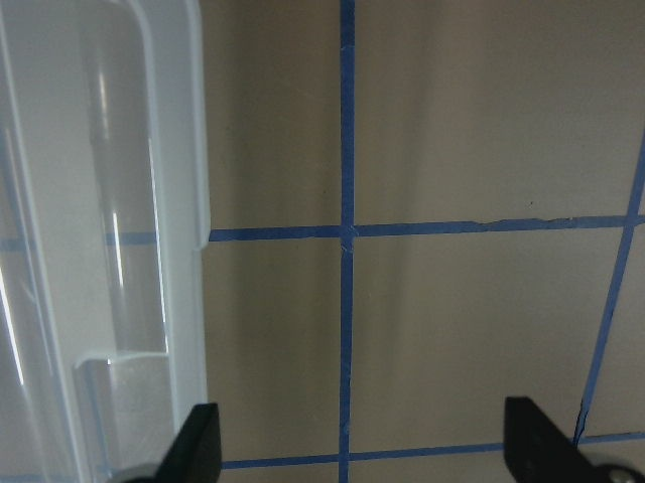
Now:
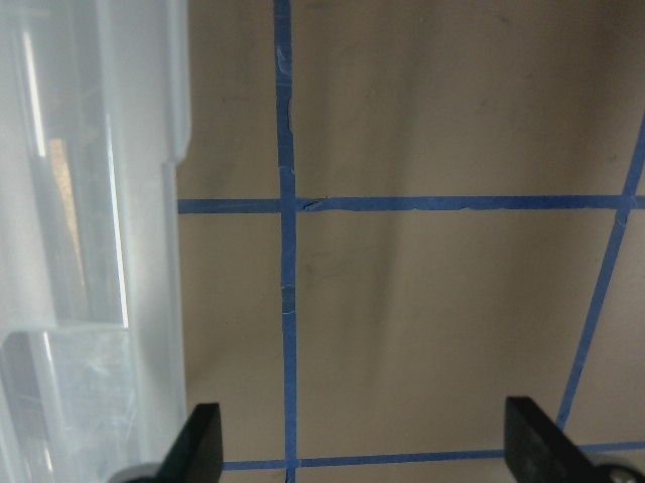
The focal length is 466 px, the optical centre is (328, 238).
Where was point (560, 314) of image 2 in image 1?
[314, 331]
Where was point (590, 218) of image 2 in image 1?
[317, 246]
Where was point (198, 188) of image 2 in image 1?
out of view
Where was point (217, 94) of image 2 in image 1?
out of view
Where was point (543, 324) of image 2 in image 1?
[301, 341]
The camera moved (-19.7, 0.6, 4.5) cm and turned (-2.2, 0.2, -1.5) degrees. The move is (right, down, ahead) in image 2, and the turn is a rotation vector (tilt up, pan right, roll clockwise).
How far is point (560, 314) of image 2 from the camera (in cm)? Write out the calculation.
Same point in image 1: (314, 331)
Lens distortion: small
Corrected for the turn = (314, 331) rotated by (2.2, -0.2, 1.5) degrees = (310, 312)
Shift in x = 310 − 560 = -250 px
Pixels from centre = 310 − 328 = -18 px
Depth = (focal length × move right − pixels from centre × move ahead) / shift = (466 × (-19.7) − (-18) × 4.5) / (-250) = (-9180.2 − (-81)) / (-250) = -9099.2 / (-250) = 36.4 cm
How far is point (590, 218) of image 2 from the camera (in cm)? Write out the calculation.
Same point in image 1: (317, 246)
Lens distortion: small
Corrected for the turn = (317, 246) rotated by (2.2, -0.2, 1.5) degrees = (315, 228)
Shift in x = 315 − 590 = -275 px
Pixels from centre = 315 − 328 = -13 px
Depth = (focal length × move right − pixels from centre × move ahead) / shift = (466 × (-19.7) − (-13) × 4.5) / (-275) = (-9180.2 − (-58.5)) / (-275) = -9121.7 / (-275) = 33.2 cm
